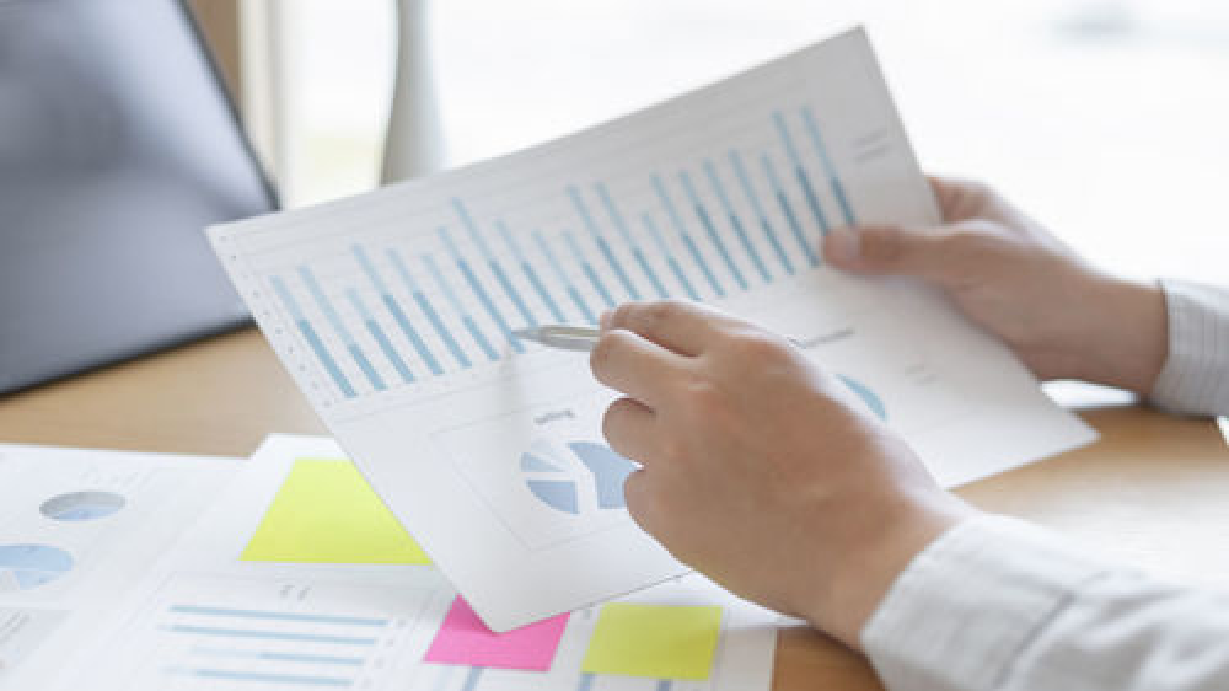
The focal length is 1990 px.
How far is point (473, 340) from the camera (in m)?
0.918
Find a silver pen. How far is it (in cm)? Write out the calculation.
Position in the image: (561, 335)
Edges: (512, 333), (598, 338)
Size in the image = √((598 − 512)² + (338 − 333)²) = 86 px
Real size ≈ 3.9 cm
Distance from the camera = focal length × real size ÷ size in the image = 1990 × 3.9 ÷ 86 = 90.2 cm
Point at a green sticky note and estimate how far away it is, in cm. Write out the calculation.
Position in the image: (330, 520)
Edges: (266, 512), (428, 559)
Size in the image = √((428 − 266)² + (559 − 512)²) = 169 px
Real size ≈ 7.5 cm
Distance from the camera = focal length × real size ÷ size in the image = 1990 × 7.5 ÷ 169 = 88.3 cm
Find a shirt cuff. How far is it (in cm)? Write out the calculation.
Position in the image: (972, 603)
Edges: (873, 665), (1068, 547)
Size in the image = √((1068 − 873)² + (665 − 547)²) = 228 px
Real size ≈ 8.5 cm
Distance from the camera = focal length × real size ÷ size in the image = 1990 × 8.5 ÷ 228 = 74.2 cm
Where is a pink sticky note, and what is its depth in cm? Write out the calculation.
Position in the image: (495, 645)
Edges: (433, 640), (556, 645)
Size in the image = √((556 − 433)² + (645 − 640)²) = 123 px
Real size ≈ 5.0 cm
Distance from the camera = focal length × real size ÷ size in the image = 1990 × 5.0 ÷ 123 = 80.9 cm
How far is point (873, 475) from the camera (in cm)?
79.2
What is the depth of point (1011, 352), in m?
1.021
